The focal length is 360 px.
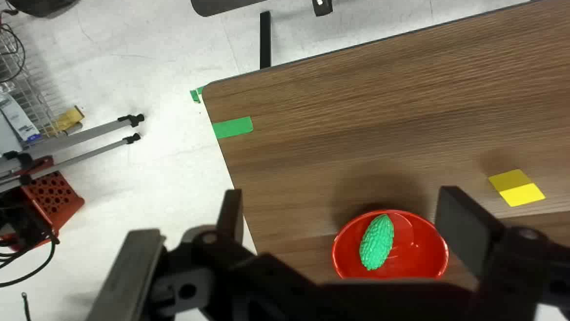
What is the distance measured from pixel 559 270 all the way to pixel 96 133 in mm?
1247

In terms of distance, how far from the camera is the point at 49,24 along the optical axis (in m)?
1.204

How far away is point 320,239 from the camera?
1.934 feet

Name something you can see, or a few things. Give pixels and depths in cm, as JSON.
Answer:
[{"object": "bowl", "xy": [423, 250], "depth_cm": 55.5}]

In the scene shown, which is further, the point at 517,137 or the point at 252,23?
the point at 252,23

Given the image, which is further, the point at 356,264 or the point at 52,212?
the point at 52,212

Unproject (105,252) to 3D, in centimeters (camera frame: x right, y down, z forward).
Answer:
(-83.8, 43.0, 164.9)

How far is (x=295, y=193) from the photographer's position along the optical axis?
556 mm

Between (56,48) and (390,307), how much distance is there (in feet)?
4.845

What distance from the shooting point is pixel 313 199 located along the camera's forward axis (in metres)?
0.557

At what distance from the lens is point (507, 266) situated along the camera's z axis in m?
0.094

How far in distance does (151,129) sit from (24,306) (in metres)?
1.424

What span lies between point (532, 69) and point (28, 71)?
151.1cm

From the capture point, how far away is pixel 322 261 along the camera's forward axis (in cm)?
60.8

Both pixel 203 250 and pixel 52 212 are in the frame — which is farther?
pixel 52 212

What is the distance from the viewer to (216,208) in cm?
144.2

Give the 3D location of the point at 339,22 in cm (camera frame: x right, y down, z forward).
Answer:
(16.1, -41.0, 107.3)

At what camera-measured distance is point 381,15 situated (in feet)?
3.435
